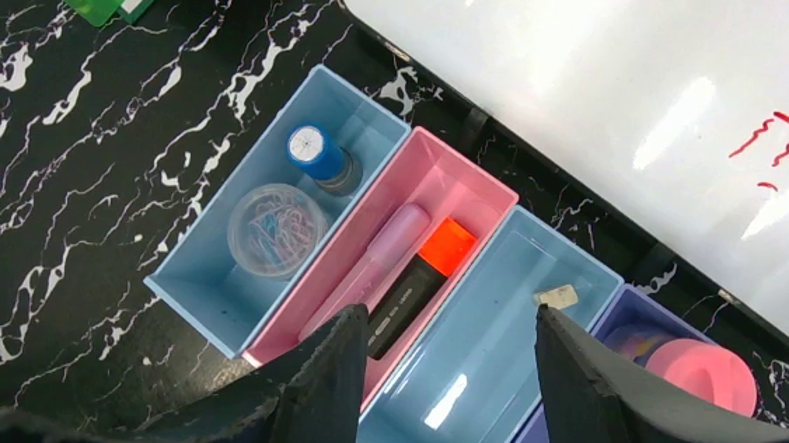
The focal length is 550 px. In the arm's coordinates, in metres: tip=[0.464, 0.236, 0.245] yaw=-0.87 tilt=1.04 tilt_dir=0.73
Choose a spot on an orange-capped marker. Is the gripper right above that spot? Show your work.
Orange-capped marker: at (450, 243)
Spot straight below the gripper: (473, 333)
Error right in the picture ≈ -0.013 m
Error up in the picture ≈ 0.059 m
Picture right, in the arm's axes = (cos(yaw), sin(yaw)) = (cos(-0.87), sin(-0.87)) = (0.645, -0.764)
Picture up, in the arm's axes = (-sin(yaw), cos(yaw)) = (0.764, 0.645)
Move = error right · picture right + error up · picture up = -0.013 · (0.645, -0.764) + 0.059 · (0.764, 0.645) = (0.037, 0.048) m
New position = tip + move = (0.464, 0.236) + (0.037, 0.048) = (0.501, 0.284) m
Length of the move = √(0.037² + 0.048²) = 0.061 m
Lined up (within 0.02 m)? 0.061 ≥ 0.02, so no
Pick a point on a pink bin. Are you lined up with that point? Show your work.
Pink bin: at (428, 173)
Spot straight below the gripper: (473, 333)
Error right in the picture ≈ -0.029 m
Error up in the picture ≈ 0.111 m
Picture right, in the arm's axes = (cos(yaw), sin(yaw)) = (cos(-0.87), sin(-0.87)) = (0.645, -0.764)
Picture up, in the arm's axes = (-sin(yaw), cos(yaw)) = (0.764, 0.645)
Move = error right · picture right + error up · picture up = -0.029 · (0.645, -0.764) + 0.111 · (0.764, 0.645) = (0.066, 0.094) m
New position = tip + move = (0.464, 0.236) + (0.066, 0.094) = (0.530, 0.330) m
Length of the move = √(0.066² + 0.094²) = 0.115 m
Lined up (within 0.02 m)? 0.115 ≥ 0.02, so no
